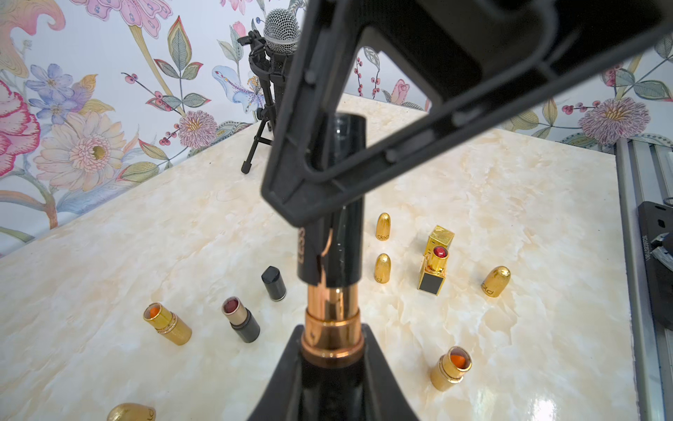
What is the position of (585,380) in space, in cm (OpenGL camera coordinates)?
(22.9, -14.9, -21.4)

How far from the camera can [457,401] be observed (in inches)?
8.20

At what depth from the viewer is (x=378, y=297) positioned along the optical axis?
0.908 ft

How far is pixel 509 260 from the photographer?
0.301 metres

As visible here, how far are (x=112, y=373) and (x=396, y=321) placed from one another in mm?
296

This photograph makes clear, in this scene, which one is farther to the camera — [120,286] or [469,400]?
[120,286]

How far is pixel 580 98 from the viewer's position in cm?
47.8

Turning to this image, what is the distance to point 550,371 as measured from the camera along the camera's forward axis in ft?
0.721

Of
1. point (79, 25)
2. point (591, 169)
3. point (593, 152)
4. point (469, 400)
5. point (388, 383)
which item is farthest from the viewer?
point (593, 152)

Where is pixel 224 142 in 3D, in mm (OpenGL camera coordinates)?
(-255, 137, -554)

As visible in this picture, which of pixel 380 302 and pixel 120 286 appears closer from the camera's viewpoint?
pixel 380 302

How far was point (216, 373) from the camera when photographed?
23.3 centimetres

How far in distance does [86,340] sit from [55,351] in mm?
28

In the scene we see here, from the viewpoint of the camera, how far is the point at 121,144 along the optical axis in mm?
450

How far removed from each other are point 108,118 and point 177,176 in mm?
139

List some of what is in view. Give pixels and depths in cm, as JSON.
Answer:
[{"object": "table", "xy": [510, 183], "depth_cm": 40.0}]

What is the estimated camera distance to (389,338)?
246 millimetres

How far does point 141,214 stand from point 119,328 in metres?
0.193
